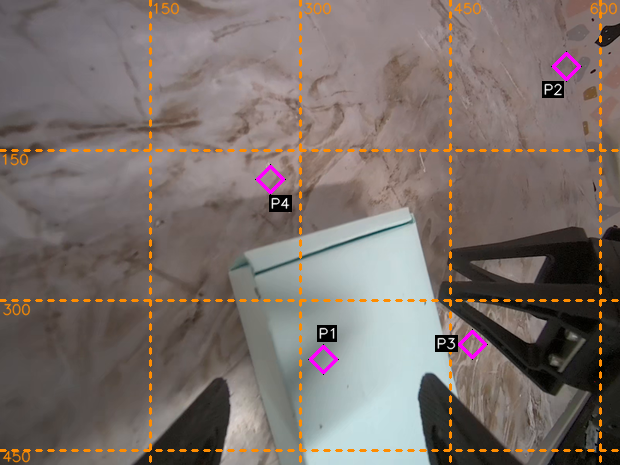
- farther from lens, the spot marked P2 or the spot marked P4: The spot marked P2.
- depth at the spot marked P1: 0.11m.
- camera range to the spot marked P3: 0.23m.
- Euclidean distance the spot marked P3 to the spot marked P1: 0.20m.
